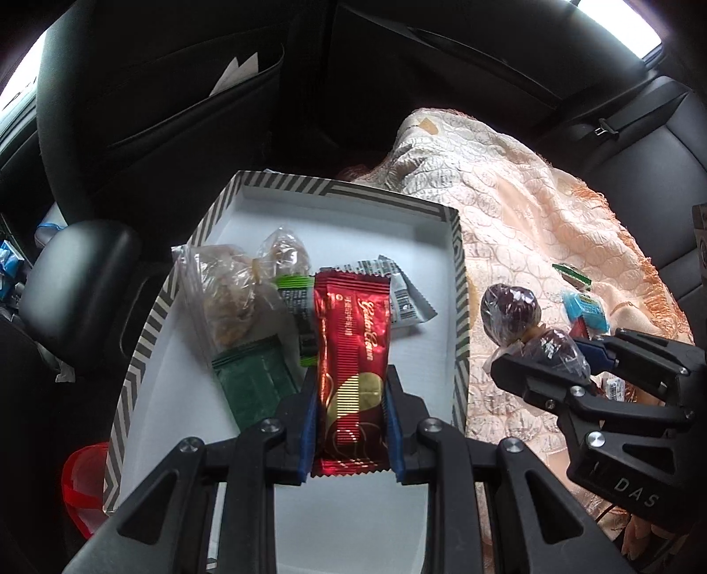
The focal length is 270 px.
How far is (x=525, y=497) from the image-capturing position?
4.4 centimetres

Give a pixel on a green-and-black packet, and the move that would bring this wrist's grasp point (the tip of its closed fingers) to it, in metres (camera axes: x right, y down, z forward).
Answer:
[301, 309], offset (-0.030, -0.031, 0.034)

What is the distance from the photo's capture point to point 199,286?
0.561 feet

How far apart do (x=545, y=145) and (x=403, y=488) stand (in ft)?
2.643

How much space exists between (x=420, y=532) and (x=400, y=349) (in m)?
0.146

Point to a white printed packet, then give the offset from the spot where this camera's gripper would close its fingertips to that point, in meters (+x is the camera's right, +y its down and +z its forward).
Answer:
(398, 292), offset (0.037, -0.043, 0.072)

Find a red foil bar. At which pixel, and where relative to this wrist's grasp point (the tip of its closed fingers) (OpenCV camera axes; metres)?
(351, 353), offset (0.001, -0.015, -0.026)

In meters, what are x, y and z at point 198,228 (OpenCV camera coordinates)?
(-0.127, -0.064, 0.197)

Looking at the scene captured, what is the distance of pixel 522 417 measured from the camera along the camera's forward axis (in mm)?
174

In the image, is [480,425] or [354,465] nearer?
[354,465]

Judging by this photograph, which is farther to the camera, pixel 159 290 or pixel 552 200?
pixel 552 200

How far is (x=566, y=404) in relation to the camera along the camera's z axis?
0.078m

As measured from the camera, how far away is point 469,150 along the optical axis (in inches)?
16.13

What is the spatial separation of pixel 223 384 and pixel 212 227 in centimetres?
13.9

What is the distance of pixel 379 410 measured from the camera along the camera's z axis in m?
0.098

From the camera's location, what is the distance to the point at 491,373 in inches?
4.76

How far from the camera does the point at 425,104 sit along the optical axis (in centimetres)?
50.6

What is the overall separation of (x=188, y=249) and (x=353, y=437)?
18.0 centimetres

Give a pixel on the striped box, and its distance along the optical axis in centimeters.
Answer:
(460, 283), 20.8 centimeters

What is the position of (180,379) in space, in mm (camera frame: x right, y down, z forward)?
(-129, 57, 172)

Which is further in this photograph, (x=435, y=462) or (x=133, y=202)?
(x=133, y=202)

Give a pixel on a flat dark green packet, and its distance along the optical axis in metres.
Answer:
(252,380), 0.172 metres
